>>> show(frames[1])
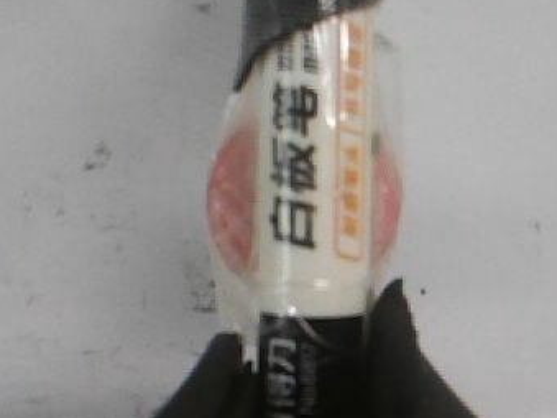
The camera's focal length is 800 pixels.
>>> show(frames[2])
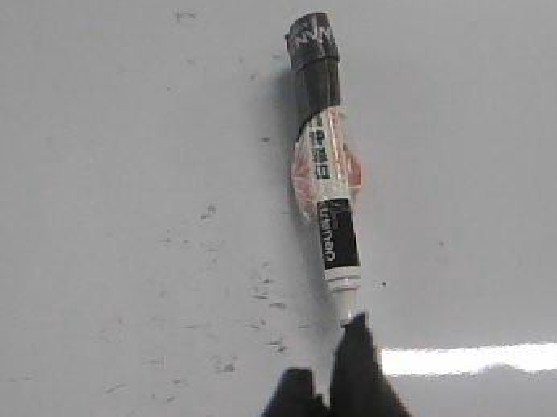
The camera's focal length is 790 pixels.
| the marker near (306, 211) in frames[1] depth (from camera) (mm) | 109 |
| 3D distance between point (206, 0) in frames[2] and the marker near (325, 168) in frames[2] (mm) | 105 |
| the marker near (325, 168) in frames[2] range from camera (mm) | 322 |
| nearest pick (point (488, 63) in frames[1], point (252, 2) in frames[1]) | point (252, 2) in frames[1] |
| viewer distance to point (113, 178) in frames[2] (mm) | 352 |
